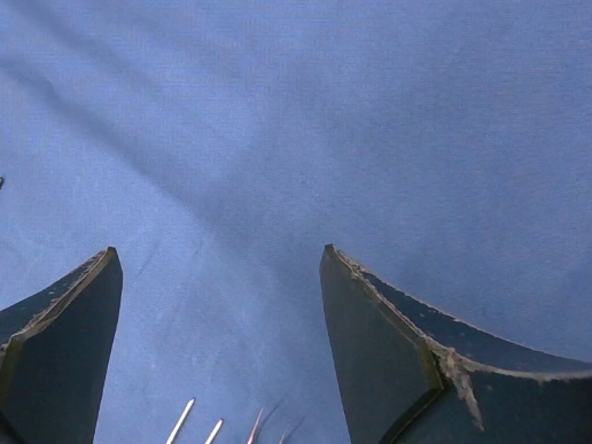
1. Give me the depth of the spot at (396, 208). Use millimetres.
204
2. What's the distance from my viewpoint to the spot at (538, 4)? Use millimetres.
201
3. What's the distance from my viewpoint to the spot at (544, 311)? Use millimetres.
193
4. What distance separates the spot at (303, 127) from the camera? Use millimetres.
212
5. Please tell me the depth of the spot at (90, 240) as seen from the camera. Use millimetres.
222
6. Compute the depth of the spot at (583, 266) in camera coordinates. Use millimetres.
192
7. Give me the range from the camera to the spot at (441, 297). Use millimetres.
198
